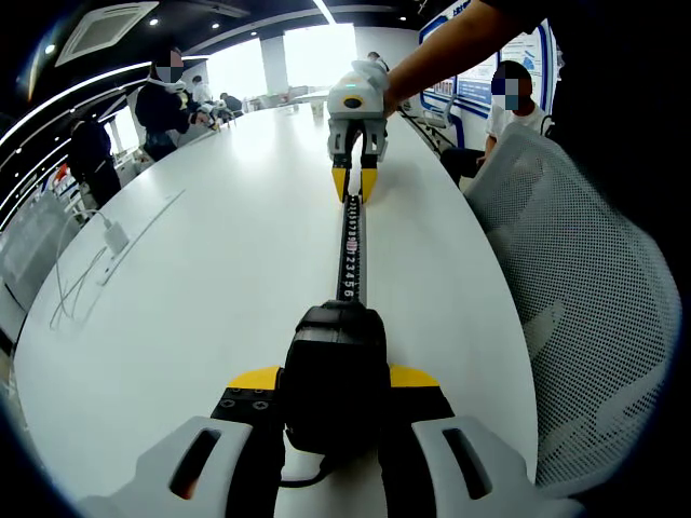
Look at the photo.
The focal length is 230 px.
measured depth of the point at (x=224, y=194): 39 centimeters
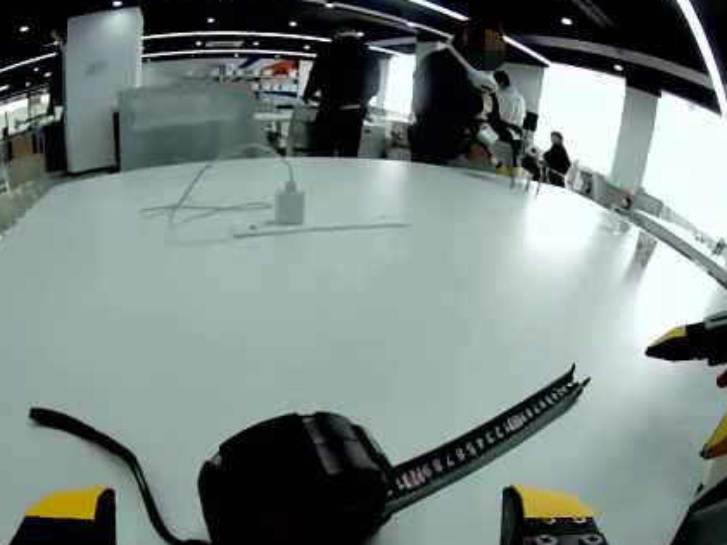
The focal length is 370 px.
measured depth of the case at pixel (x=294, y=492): 11 centimeters
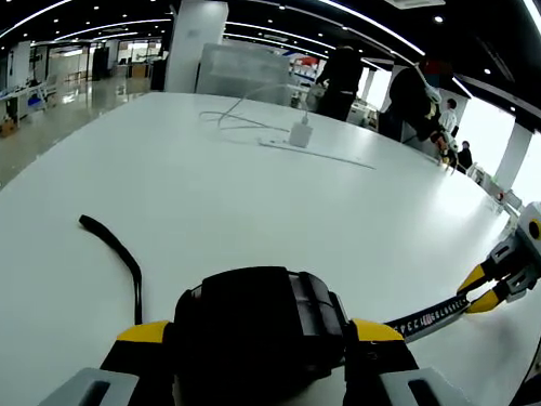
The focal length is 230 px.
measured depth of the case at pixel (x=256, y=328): 7 centimeters
